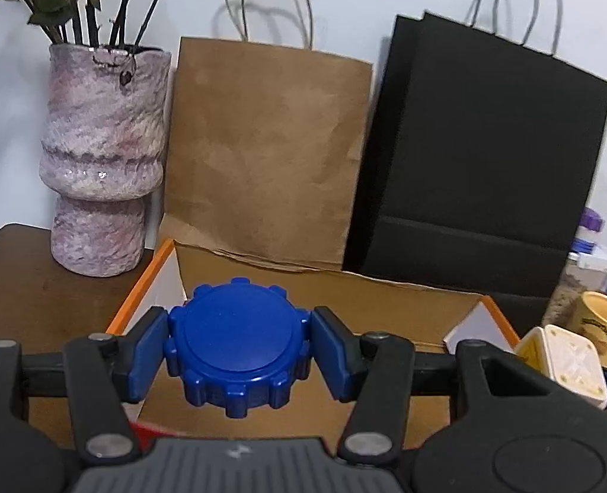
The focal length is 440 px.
Can you estimate how far the surface at 336,198 is from the surface at 67,251?
Options: 7.1 centimeters | 3.5 centimeters | 29.3 centimeters | 14.4 centimeters
29.3 centimeters
What is the depth separation between the surface at 3,372 and the surface at 16,208, the farther of the two?
Options: 96.5 centimeters | 44.3 centimeters | 210.4 centimeters
44.3 centimeters
The surface at 585,330 — depth?
Options: 14.8 centimeters | 25.8 centimeters | 44.9 centimeters
44.9 centimeters
what is distance of the surface at 336,198 to the camera
Options: 16.0 centimeters | 79.1 centimeters | 46.4 centimeters | 27.2 centimeters
46.4 centimeters
